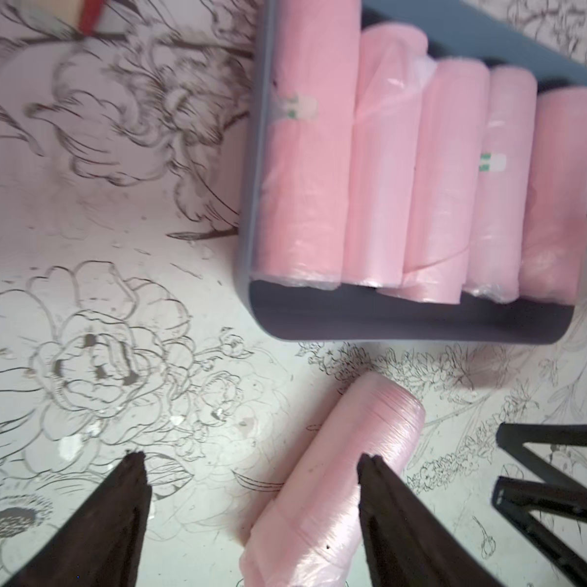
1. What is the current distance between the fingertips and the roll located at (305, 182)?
Something like 12cm.
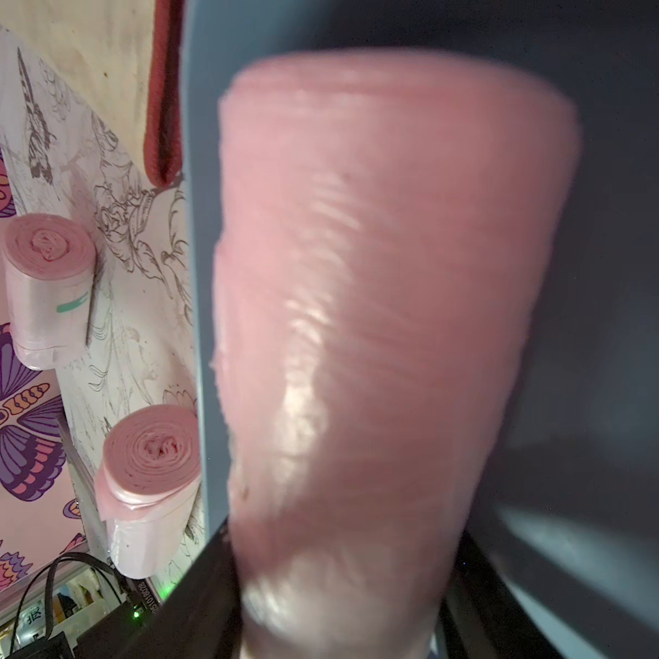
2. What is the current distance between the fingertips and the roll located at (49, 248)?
Something like 24cm.
